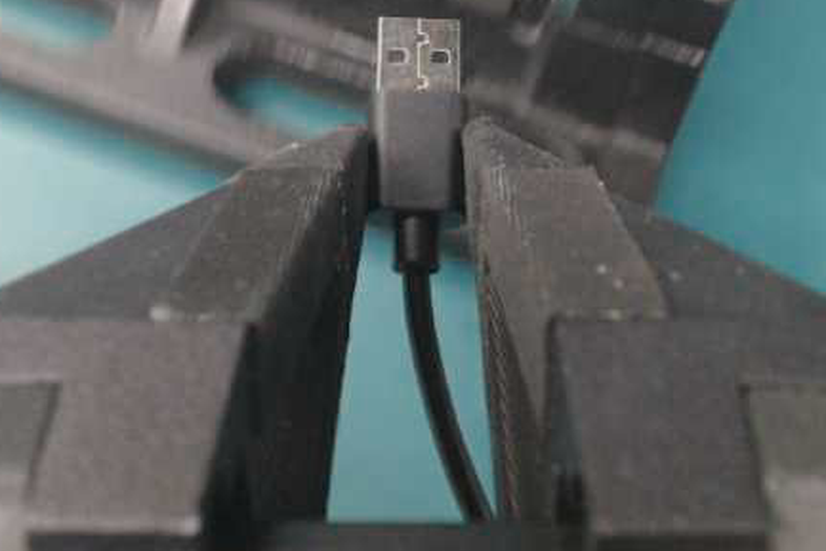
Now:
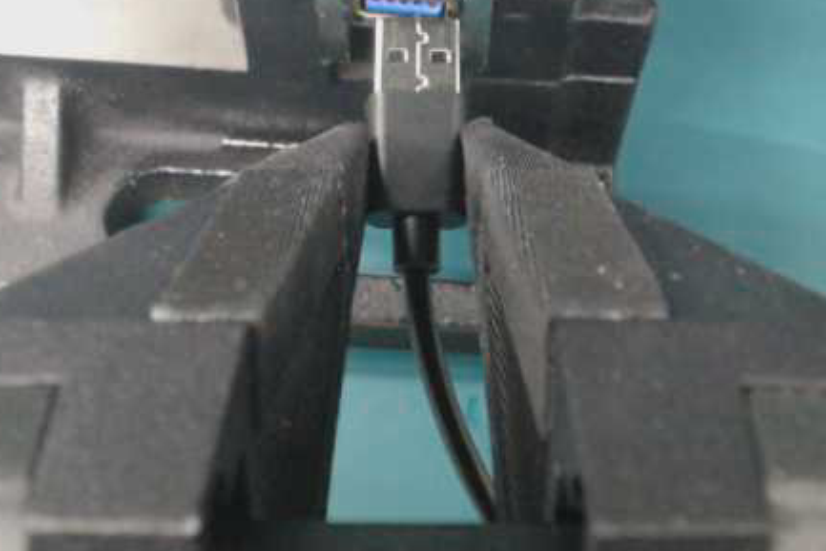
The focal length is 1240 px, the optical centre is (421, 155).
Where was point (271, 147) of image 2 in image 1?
[374, 51]
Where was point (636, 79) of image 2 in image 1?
[708, 51]
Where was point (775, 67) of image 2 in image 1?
out of view
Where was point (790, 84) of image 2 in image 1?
out of view
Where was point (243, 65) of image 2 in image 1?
out of view
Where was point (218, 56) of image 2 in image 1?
out of view
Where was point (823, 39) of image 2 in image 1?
out of view
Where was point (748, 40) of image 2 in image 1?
out of view
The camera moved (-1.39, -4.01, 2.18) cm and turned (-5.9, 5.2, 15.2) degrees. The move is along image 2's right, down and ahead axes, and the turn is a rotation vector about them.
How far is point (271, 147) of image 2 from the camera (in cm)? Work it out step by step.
Match in image 1: (374, 51)
Lens distortion: small
Without the rotation = (374, 51) rotated by (5.9, -5.2, -15.2) degrees = (217, -48)
Disparity in y = -48 - 147 = -195 px
Pixels from centre = -48 - 155 = -203 px
Depth = (focal length * move down - pixels from centre * move ahead) / disparity = (1240 * (-4.01) - (-203) * 2.18) / (-195) = (-4972.4 - (-442.54)) / (-195) = -4529.86 / (-195) = 23.2 cm
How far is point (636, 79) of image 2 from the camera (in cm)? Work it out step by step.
Match in image 1: (708, 51)
Lens distortion: small
Without the rotation = (708, 51) rotated by (5.9, -5.2, -15.2) degrees = (543, -133)
Disparity in y = -133 - 79 = -212 px
Pixels from centre = -133 - 155 = -288 px
Depth = (focal length * move down - pixels from centre * move ahead) / disparity = (1240 * (-4.01) - (-288) * 2.18) / (-212) = (-4972.4 - (-627.84)) / (-212) = -4344.56 / (-212) = 20.5 cm
